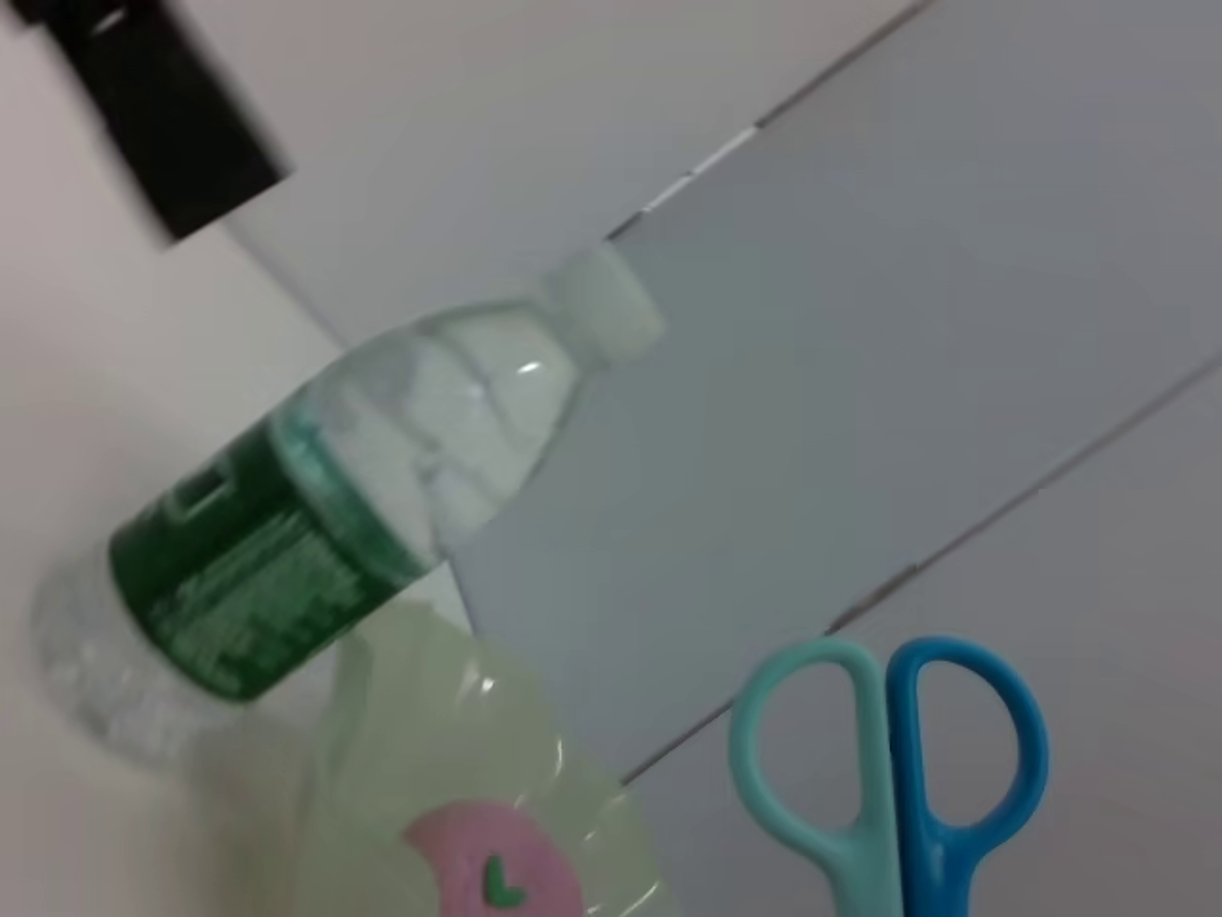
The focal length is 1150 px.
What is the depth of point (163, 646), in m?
0.290
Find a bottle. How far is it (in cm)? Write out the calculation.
Location: (384, 463)
Edge pixels: (64, 704), (634, 278)
Size in pixels = √((634 - 64)² + (704 - 278)²) = 712 px
Physical size ≈ 18.3 cm
Depth = focal length × physical size / size in pixels = 1150 × 18.3 / 712 = 29.6 cm
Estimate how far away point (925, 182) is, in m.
0.687
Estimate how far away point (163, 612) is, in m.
0.289
